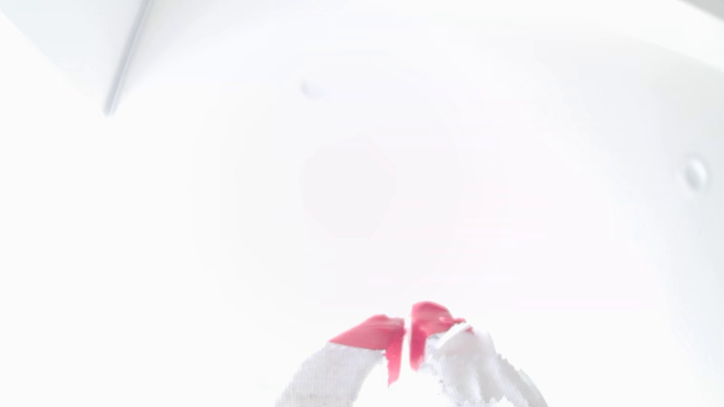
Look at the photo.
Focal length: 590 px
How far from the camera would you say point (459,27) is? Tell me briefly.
Looks like 34.5 cm.
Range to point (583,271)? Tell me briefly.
Roughly 32.4 cm.
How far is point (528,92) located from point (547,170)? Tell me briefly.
4.9 cm
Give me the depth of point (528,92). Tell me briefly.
Its depth is about 33.9 cm.
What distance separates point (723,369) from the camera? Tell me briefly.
31.2 cm from the camera.
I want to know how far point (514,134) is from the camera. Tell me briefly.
Roughly 33.5 cm from the viewpoint.
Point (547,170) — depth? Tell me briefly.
It's about 33.2 cm away.
